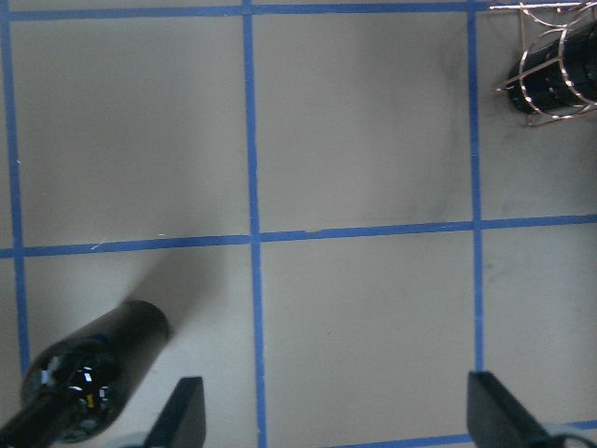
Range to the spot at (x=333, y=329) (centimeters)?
I'd estimate 46.8 centimeters.
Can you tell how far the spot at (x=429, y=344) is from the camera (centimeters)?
About 47.7 centimeters from the camera.
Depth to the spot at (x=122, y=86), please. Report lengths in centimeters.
44.0 centimeters, roughly.
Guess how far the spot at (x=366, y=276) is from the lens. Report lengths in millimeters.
The camera is 468 millimeters from the spot at (x=366, y=276).
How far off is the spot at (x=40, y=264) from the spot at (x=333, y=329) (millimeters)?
~312 millimeters
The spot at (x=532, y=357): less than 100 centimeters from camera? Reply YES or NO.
YES.
